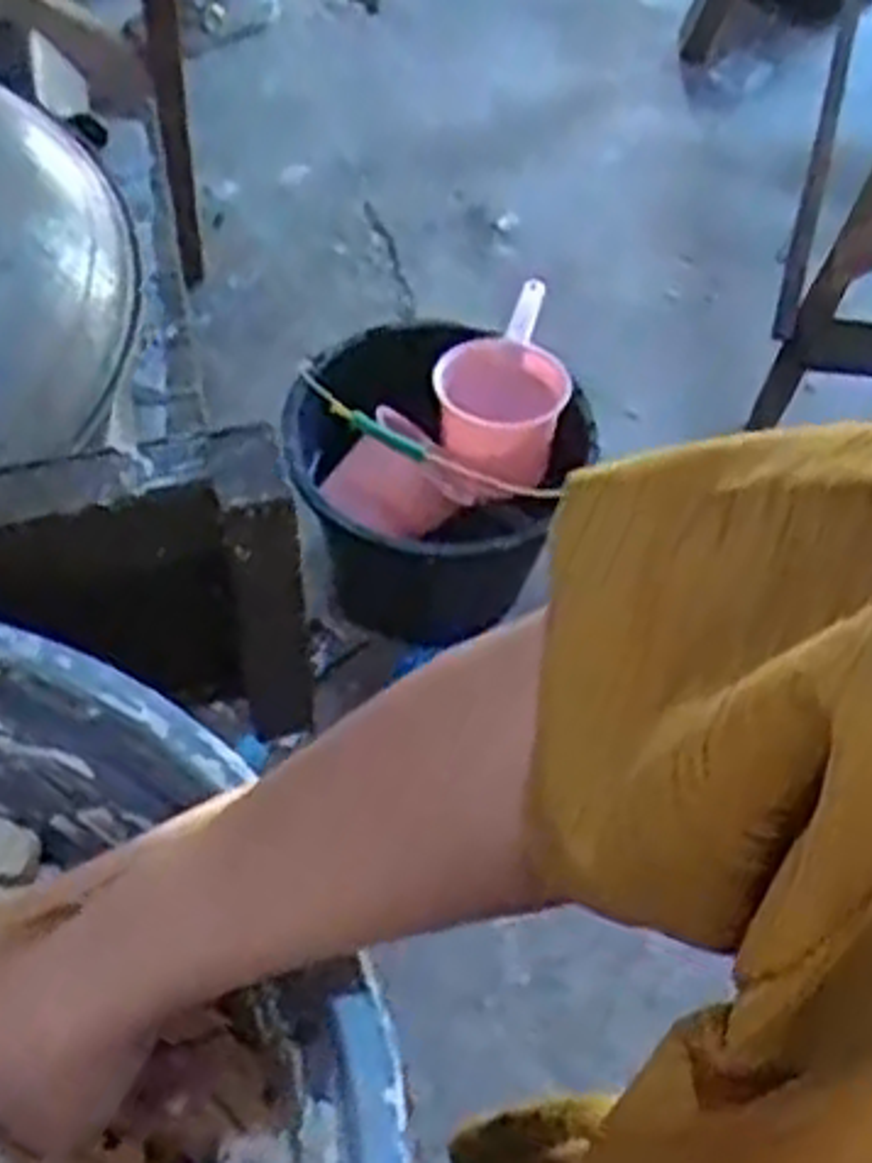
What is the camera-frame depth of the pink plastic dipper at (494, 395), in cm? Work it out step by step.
Edge pixels: (531, 278), (530, 488)
True span parallel to the image plane ~ 22.9 cm
Apparent span = sqrt((531 - 530)**2 + (488 - 278)**2) = 210 px
Focal length ~ 1410 px
Depth = focal length * true span / apparent span = 1410 * 22.9 / 210 = 153.8 cm
